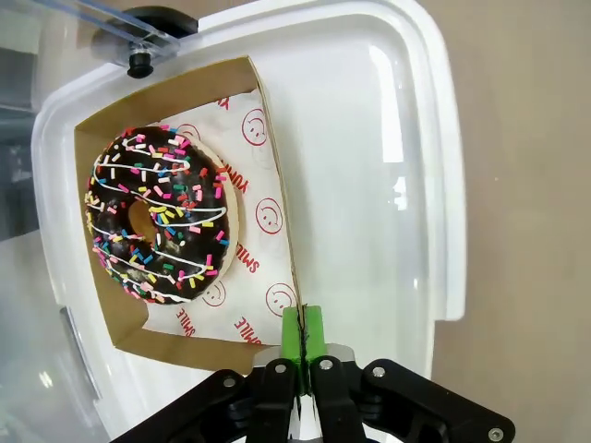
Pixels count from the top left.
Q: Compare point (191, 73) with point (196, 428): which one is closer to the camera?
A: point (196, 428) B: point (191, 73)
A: A: point (196, 428)
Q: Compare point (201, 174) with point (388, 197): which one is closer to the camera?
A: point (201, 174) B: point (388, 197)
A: A: point (201, 174)
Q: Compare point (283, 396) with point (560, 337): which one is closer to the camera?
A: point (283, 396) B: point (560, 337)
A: A: point (283, 396)
